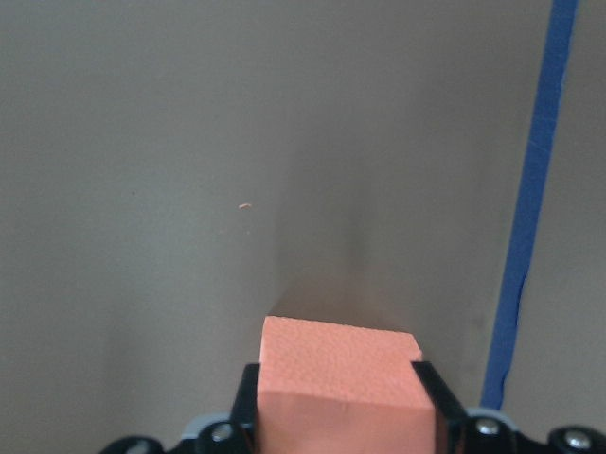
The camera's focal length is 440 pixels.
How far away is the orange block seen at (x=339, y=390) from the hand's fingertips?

36 millimeters

